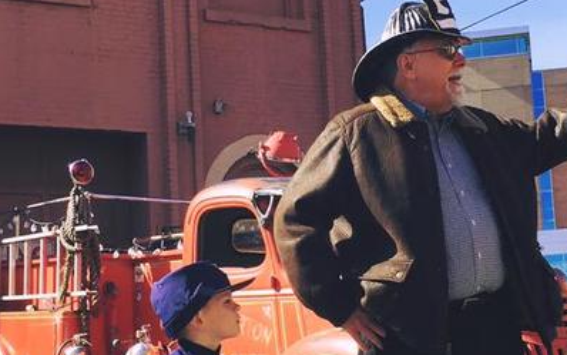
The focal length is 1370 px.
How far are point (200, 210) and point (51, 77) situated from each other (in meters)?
4.93

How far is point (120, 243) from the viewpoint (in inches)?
544

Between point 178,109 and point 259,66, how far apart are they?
4.09 ft

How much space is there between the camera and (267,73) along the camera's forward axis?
14792mm

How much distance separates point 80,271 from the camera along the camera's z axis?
9150 mm

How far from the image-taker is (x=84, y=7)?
13569mm

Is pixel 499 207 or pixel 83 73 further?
pixel 83 73

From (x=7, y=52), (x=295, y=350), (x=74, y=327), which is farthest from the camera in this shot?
(x=7, y=52)

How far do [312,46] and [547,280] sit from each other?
11155 mm

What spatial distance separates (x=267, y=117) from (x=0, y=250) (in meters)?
4.98

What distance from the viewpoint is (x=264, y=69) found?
14.8 m

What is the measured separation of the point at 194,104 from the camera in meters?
14.0

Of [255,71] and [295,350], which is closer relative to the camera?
[295,350]

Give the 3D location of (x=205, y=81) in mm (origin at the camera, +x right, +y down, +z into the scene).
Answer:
(-814, -1000, 14313)

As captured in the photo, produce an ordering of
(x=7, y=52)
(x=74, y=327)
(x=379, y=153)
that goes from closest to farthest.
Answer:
(x=379, y=153) → (x=74, y=327) → (x=7, y=52)

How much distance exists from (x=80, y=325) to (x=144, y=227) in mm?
4561

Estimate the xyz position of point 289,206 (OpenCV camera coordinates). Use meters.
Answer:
(0.02, 0.09, 4.18)

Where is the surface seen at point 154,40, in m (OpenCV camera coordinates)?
(-1.32, -1.40, 13.97)

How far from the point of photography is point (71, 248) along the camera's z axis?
29.9 feet

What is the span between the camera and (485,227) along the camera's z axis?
4130mm

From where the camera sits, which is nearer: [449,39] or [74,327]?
[449,39]

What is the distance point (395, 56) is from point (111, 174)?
9861 mm

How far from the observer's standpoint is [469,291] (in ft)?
13.2
